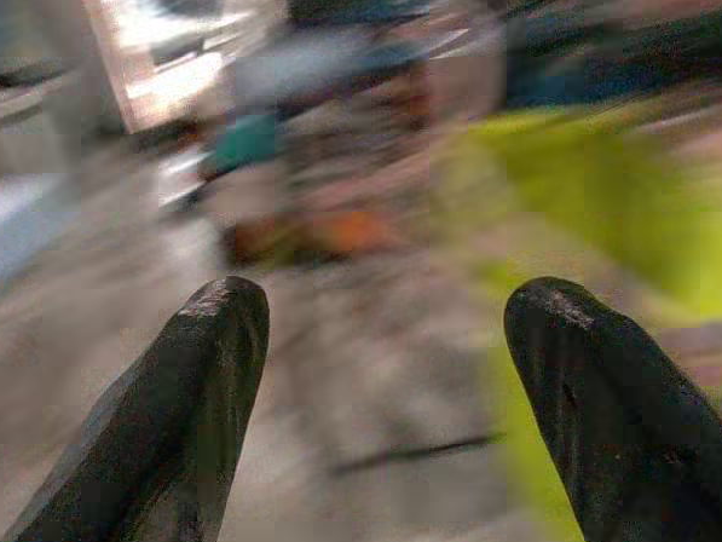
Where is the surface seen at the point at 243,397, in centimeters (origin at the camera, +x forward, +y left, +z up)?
(8.7, 2.1, -2.2)

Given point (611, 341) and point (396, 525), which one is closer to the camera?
point (611, 341)

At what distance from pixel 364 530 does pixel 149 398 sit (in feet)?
2.98

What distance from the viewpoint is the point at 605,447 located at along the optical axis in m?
0.07

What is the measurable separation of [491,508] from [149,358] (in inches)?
36.83

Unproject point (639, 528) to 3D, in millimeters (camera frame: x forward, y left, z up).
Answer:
(63, -35, -33)

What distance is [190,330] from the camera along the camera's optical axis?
0.07 meters

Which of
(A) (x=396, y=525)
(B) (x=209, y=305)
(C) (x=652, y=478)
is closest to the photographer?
(C) (x=652, y=478)

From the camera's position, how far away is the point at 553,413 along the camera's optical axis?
83 mm

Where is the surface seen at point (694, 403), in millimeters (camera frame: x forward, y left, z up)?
(61, -41, -16)

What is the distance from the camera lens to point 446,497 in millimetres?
889

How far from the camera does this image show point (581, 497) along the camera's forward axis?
2.95 inches

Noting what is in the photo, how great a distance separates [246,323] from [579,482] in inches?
2.36

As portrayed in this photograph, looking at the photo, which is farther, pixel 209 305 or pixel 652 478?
pixel 209 305

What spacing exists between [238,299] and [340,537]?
890 mm

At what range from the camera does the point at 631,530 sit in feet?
0.21

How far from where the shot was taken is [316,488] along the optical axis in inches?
36.15

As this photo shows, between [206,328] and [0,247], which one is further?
[0,247]

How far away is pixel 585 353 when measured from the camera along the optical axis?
0.07 m

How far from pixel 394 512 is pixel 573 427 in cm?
89.7

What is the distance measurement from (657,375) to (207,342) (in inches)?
2.42

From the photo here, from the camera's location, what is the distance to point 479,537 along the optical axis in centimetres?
83.5

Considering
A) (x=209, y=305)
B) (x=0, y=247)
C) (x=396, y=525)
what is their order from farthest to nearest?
(x=396, y=525) > (x=0, y=247) > (x=209, y=305)
